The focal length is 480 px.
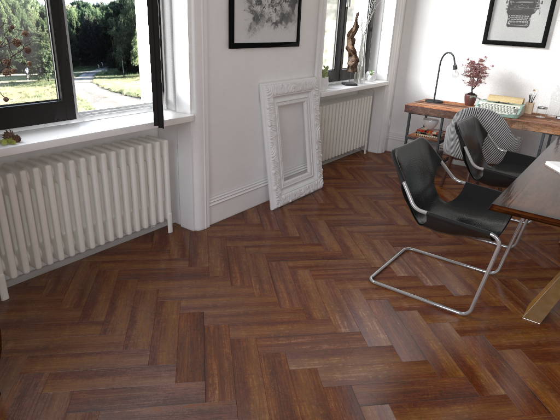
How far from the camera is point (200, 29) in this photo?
10.7 feet

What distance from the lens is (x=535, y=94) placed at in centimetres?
501

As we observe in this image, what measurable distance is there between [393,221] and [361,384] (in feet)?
6.91

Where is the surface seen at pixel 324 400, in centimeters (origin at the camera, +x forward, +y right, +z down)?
(216, 20, 80)

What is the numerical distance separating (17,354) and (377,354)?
1.78 m

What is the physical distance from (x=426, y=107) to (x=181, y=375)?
4.01 metres

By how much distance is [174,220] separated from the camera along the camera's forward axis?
12.8ft

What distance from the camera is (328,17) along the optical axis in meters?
5.00

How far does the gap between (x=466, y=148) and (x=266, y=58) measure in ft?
5.66

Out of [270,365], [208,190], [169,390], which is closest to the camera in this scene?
[169,390]

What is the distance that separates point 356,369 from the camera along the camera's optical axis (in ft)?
7.75

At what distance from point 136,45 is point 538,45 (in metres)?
5.05

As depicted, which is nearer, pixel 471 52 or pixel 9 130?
pixel 9 130

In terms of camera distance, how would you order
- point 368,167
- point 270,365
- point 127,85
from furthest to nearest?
point 127,85
point 368,167
point 270,365

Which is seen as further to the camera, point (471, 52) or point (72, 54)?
point (72, 54)

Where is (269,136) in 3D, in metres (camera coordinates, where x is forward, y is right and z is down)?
(4.05, -0.08, -0.70)

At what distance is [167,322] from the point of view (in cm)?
265

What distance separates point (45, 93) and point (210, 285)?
4.91 ft

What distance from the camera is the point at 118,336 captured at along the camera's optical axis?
2.52 metres

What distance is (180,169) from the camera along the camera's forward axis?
12.0 ft

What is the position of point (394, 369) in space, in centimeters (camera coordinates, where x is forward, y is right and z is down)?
(238, 56, 73)

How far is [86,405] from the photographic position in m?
2.07

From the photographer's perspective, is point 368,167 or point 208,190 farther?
point 368,167
